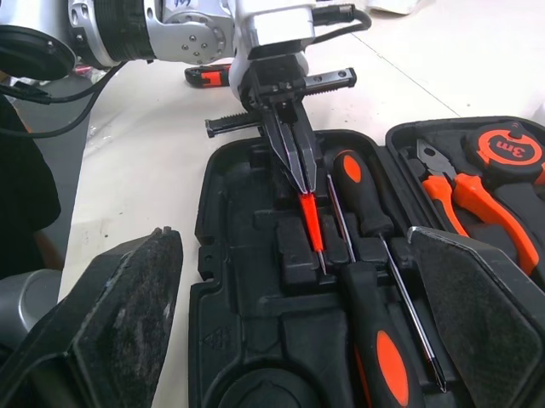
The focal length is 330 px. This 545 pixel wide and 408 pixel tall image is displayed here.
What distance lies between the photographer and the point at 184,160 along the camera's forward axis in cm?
32.4

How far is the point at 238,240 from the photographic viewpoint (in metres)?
0.240

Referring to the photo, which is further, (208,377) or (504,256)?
(208,377)

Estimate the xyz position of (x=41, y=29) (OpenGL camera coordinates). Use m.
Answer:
(-0.170, 0.130, -0.252)

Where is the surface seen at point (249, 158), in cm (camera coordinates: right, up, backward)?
(-1.7, 3.8, -29.0)

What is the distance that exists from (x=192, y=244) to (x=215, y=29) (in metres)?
0.175

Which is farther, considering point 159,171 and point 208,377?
point 159,171

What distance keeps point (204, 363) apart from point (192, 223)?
11.9 centimetres

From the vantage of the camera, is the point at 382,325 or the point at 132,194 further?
the point at 132,194

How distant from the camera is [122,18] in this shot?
263mm

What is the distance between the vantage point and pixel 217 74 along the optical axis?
420 mm

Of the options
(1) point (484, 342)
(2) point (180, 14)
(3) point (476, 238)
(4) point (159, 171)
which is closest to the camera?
(1) point (484, 342)

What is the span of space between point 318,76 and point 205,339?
20.3 centimetres

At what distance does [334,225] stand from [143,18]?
0.219 metres

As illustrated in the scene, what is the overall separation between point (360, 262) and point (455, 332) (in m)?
0.126

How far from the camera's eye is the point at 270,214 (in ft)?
0.833

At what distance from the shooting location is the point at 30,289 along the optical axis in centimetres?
35.5

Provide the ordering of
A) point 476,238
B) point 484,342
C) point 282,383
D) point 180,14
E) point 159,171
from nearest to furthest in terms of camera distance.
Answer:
point 484,342 < point 282,383 < point 476,238 < point 180,14 < point 159,171

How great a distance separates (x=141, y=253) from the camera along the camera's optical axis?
7.4 centimetres

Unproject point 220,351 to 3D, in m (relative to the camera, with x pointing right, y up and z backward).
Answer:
(-0.025, -0.078, -0.174)

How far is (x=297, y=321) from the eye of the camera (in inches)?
7.21

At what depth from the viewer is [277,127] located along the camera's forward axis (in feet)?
0.797

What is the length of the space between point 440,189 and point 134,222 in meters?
0.237
